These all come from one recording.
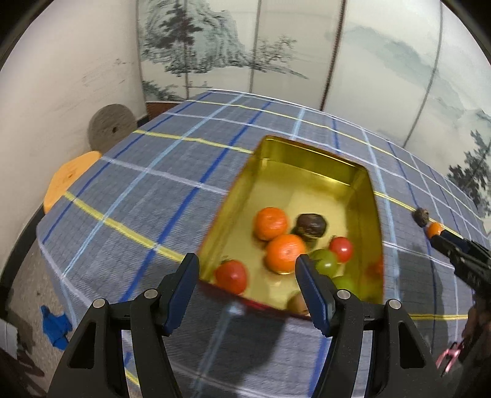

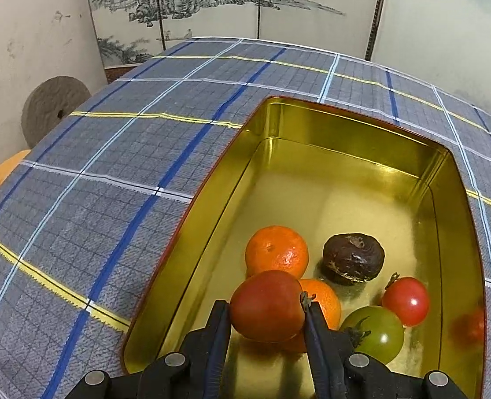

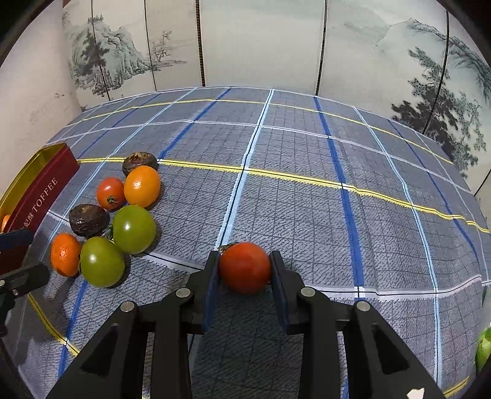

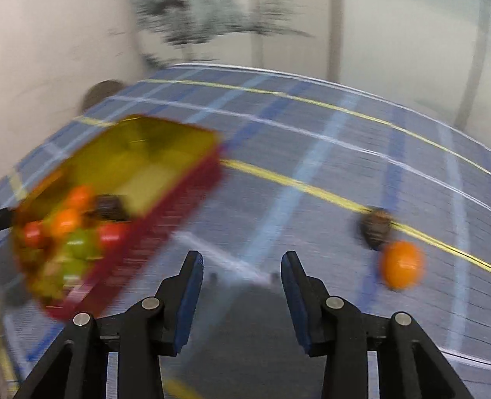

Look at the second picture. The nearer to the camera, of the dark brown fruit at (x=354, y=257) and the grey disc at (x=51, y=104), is the dark brown fruit.
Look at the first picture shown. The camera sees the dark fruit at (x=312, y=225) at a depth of 197 mm.
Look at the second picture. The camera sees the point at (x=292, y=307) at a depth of 98 mm.
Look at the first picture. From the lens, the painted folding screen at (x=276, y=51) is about 748 mm away.
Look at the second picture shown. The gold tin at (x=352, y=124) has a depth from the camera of 221 mm.
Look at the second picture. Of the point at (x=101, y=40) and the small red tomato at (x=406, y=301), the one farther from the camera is the point at (x=101, y=40).
